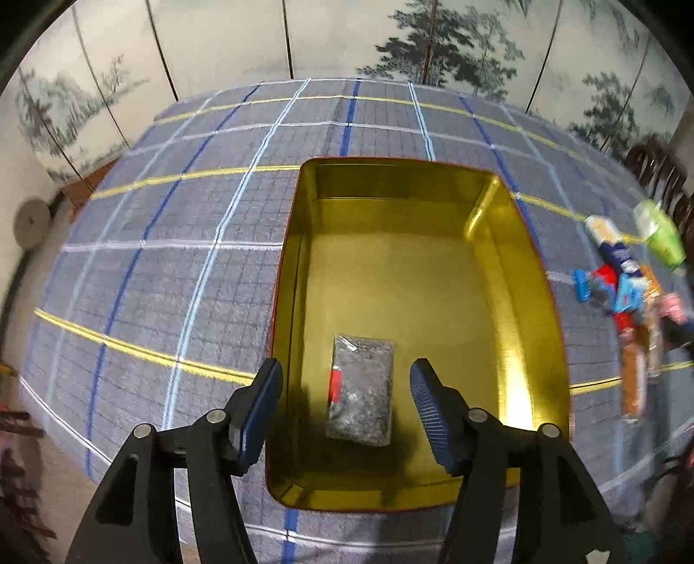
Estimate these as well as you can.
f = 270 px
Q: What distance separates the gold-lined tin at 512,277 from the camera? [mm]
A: 192 millimeters
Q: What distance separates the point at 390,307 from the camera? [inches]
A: 8 inches
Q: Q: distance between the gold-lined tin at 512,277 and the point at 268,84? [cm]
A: 57 centimeters
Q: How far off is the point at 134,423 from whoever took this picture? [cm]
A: 15 centimeters
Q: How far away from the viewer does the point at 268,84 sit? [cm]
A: 42 centimeters
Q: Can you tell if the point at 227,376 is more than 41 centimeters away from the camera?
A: no
